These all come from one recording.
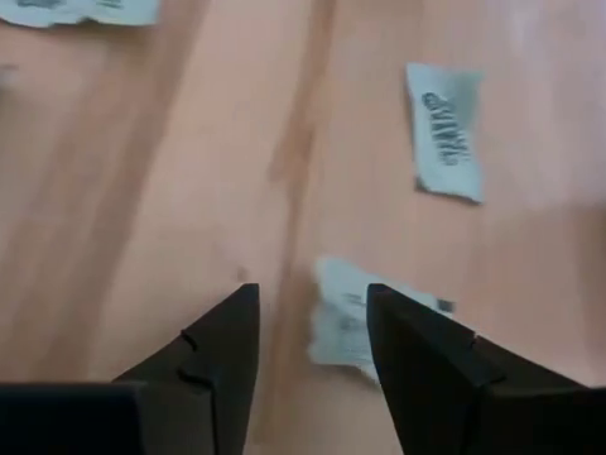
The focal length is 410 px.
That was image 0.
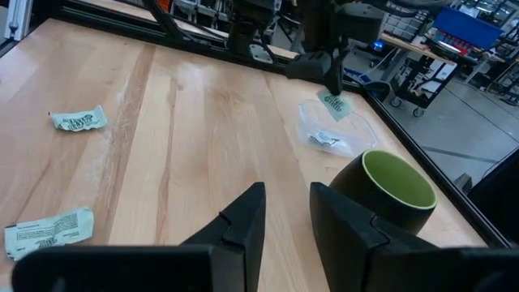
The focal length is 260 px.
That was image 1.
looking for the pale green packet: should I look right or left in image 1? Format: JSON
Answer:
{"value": "left"}
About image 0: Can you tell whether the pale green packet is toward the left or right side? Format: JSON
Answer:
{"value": "right"}
